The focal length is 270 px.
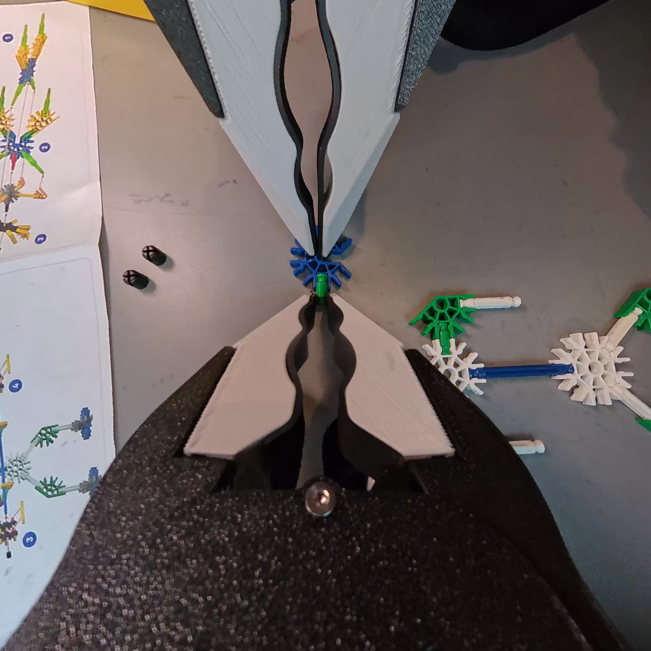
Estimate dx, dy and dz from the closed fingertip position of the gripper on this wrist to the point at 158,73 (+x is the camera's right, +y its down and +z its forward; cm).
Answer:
(-11.0, -15.2, 2.8)

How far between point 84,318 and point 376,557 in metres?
0.19

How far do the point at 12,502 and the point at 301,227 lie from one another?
0.659ft

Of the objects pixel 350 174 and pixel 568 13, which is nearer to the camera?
pixel 350 174

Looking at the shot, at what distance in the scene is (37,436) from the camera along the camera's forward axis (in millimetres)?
144

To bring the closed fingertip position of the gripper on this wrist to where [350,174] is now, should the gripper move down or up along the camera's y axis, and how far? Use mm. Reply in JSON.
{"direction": "up", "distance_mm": 44}

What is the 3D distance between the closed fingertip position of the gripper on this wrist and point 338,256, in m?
0.03

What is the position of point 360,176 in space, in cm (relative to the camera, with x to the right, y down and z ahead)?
(1.4, -5.8, 10.6)

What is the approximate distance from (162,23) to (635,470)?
265 millimetres

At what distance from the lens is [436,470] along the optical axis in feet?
0.20

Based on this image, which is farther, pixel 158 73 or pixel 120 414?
pixel 158 73

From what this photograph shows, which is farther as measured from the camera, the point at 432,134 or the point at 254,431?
the point at 432,134

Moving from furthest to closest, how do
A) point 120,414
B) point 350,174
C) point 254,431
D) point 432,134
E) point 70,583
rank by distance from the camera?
point 432,134
point 120,414
point 350,174
point 254,431
point 70,583

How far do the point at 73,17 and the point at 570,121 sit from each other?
13.33 inches

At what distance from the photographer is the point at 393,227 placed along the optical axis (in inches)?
6.43

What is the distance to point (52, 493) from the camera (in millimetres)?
140

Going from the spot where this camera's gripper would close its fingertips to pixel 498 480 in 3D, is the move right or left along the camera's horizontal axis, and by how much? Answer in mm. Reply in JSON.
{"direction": "right", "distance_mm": 37}

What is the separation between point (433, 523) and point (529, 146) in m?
0.22

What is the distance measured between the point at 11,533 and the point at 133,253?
0.15 metres

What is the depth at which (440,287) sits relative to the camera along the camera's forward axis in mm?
157

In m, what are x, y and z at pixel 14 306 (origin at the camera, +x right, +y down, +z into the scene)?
(-0.176, -0.011, 0.155)

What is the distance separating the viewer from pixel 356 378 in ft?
0.28

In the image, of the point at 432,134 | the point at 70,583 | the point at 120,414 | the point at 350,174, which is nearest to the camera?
the point at 70,583

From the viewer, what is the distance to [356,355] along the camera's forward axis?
0.09m

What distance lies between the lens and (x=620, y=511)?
0.14 meters

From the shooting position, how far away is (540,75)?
7.03 inches

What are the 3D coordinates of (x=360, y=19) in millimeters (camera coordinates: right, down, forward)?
(10, -84, 75)
